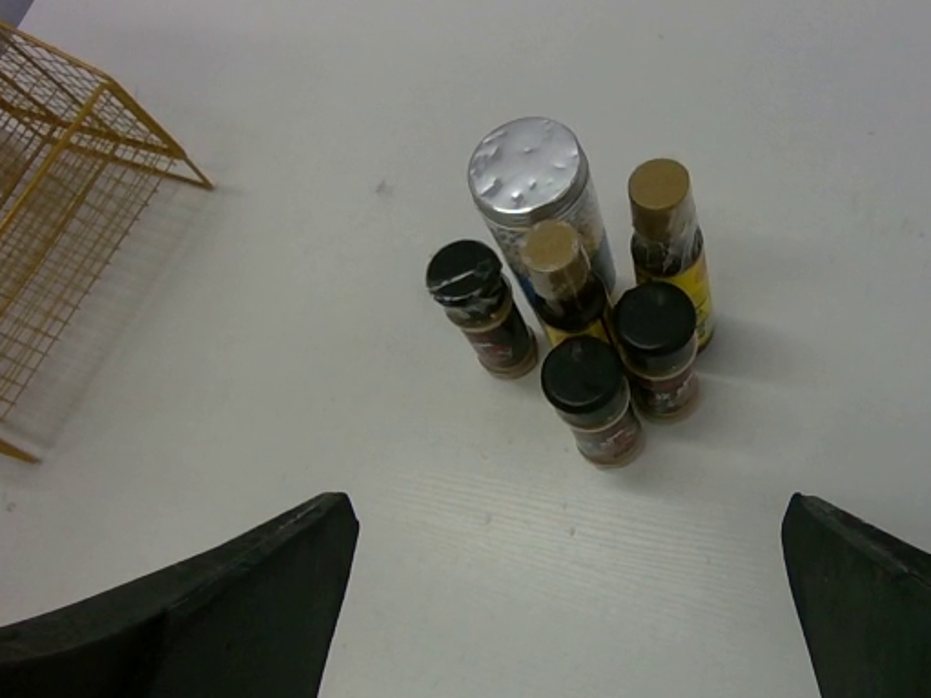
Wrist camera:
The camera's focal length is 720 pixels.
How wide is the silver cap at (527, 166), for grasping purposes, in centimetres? 5.5 centimeters
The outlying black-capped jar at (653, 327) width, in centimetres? 3.7 centimeters
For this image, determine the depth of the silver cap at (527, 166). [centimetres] 33.9 centimeters
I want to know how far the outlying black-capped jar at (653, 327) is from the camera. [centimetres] 34.8 centimeters
